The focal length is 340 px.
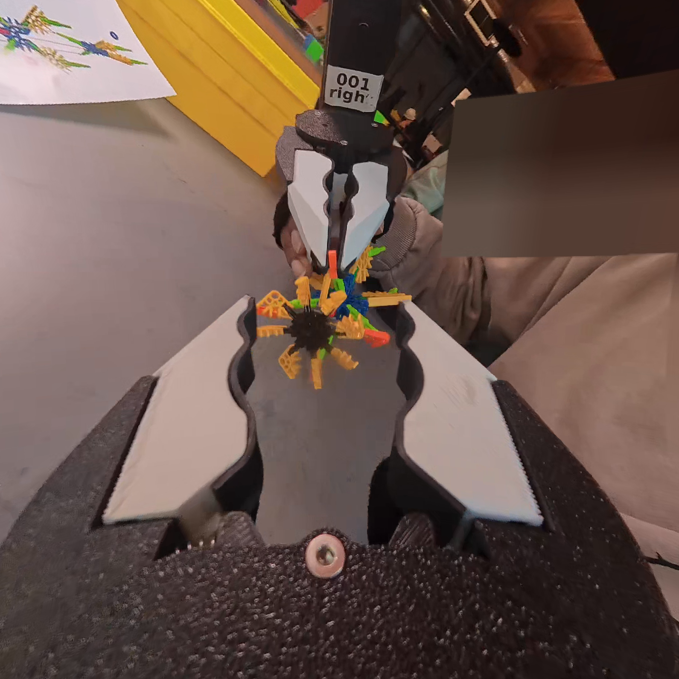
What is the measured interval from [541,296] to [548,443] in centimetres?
37.5

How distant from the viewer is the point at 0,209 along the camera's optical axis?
0.18m

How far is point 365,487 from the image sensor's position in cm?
24.1

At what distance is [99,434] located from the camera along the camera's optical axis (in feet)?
0.24

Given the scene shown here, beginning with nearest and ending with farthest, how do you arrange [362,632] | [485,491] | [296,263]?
[362,632] < [485,491] < [296,263]

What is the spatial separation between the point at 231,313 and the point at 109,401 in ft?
0.29

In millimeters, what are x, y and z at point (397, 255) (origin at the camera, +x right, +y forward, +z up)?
(62, 366, 89)

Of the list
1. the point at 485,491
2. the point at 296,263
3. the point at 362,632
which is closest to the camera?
the point at 362,632

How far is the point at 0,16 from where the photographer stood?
0.749ft

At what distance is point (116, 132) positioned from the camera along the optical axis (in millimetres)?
286

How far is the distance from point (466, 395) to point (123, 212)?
0.846ft

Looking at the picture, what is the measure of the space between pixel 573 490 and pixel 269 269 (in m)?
0.30

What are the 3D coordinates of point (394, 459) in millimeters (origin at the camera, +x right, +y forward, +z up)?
(12, 76, -27)

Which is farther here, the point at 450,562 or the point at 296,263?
the point at 296,263

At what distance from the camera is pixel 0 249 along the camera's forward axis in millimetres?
165

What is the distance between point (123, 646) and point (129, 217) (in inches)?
10.30

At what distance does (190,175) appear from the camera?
0.33 m

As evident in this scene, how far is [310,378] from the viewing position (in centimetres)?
27.0

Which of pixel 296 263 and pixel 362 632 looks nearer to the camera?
pixel 362 632

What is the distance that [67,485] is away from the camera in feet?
0.21

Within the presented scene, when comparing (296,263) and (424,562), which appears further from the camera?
(296,263)

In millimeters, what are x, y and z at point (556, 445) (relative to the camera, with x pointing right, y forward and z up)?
(47, 76, -23)

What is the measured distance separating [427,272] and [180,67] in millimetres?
348
